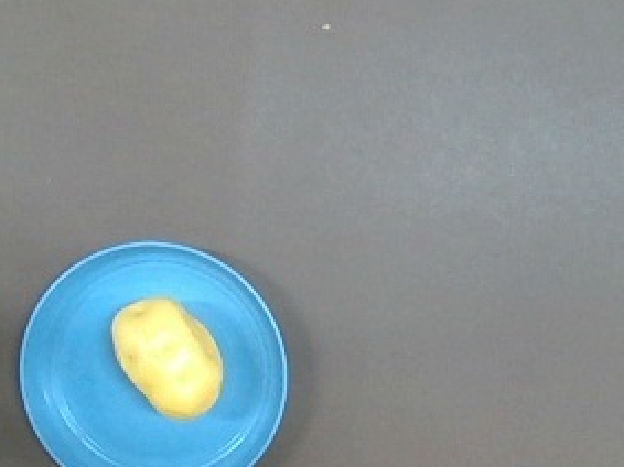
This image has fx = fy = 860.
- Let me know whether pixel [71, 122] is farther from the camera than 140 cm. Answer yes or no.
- no
